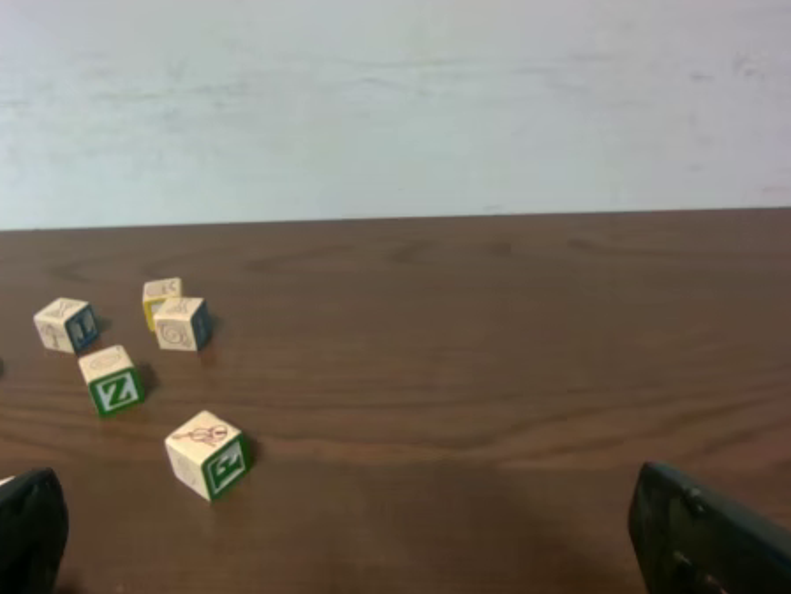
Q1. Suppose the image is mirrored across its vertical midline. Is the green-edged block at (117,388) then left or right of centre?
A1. right

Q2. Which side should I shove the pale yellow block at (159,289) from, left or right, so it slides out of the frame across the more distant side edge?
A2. left

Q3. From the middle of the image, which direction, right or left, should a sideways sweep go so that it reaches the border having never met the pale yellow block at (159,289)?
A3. right

